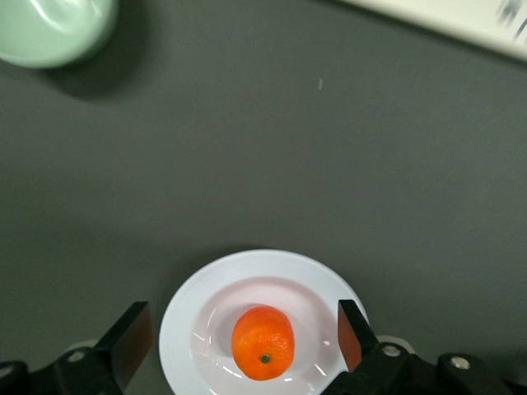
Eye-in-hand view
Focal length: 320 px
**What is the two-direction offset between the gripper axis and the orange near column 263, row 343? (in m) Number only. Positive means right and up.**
(0.008, -0.088)

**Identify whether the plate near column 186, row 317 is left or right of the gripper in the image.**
left

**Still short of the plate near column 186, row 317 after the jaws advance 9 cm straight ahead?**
Yes

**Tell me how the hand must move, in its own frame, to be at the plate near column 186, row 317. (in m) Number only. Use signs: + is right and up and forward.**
(-0.073, -0.073, 0.161)

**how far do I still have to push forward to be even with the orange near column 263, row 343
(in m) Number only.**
0.136

